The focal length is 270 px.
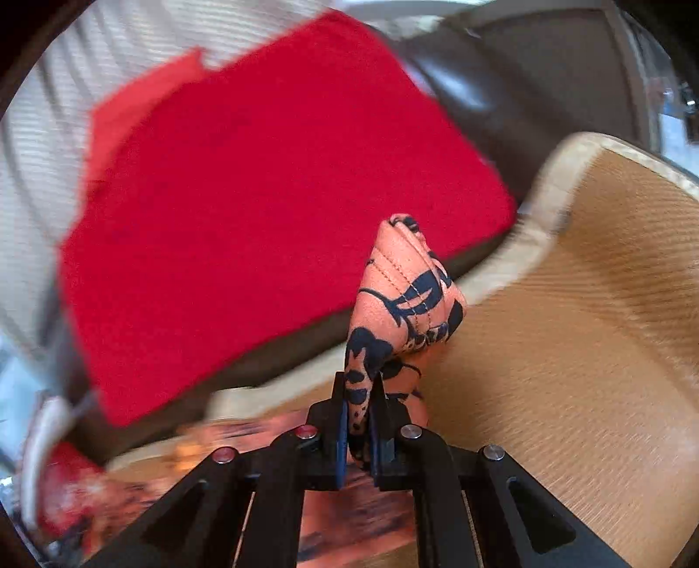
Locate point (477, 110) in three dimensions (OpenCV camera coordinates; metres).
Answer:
(0.204, -0.311, 0.310)

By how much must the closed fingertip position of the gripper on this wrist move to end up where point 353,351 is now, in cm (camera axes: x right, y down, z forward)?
(0.0, -1.9, -3.5)

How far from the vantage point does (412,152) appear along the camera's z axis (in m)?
0.317

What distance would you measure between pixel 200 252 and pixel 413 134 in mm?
352

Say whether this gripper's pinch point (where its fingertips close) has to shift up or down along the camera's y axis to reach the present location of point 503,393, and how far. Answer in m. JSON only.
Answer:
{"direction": "down", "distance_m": 0.039}

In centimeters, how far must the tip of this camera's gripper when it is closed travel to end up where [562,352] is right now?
19.6

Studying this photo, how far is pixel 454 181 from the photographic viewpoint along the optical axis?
0.320 metres

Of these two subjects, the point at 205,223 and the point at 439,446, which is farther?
the point at 205,223

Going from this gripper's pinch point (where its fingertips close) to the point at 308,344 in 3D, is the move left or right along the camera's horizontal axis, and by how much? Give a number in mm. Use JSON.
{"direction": "left", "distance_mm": 60}

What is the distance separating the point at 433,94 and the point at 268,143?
0.866ft

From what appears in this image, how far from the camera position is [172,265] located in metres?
0.352

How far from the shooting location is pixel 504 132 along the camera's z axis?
0.310m

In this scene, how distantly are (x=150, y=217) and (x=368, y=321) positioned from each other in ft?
1.481

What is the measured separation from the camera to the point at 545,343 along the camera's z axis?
197 millimetres

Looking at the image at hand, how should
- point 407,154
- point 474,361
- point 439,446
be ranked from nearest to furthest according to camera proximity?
point 439,446 < point 474,361 < point 407,154

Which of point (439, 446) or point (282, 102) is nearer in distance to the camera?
point (439, 446)

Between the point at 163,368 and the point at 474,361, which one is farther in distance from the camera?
the point at 163,368

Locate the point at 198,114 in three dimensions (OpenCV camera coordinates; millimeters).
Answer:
(-255, -316, 307)

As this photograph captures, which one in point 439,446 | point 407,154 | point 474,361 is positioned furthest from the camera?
point 407,154

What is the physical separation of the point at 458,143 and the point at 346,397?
37.8 centimetres

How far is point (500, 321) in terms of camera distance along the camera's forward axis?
0.241m

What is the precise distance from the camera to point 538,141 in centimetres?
29.4

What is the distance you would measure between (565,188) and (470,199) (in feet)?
0.458

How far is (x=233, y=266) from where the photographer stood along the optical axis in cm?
34.8

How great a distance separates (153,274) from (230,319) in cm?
17.4

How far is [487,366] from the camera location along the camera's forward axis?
21.5 cm

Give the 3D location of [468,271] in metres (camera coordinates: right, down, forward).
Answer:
(0.153, -0.042, 0.326)
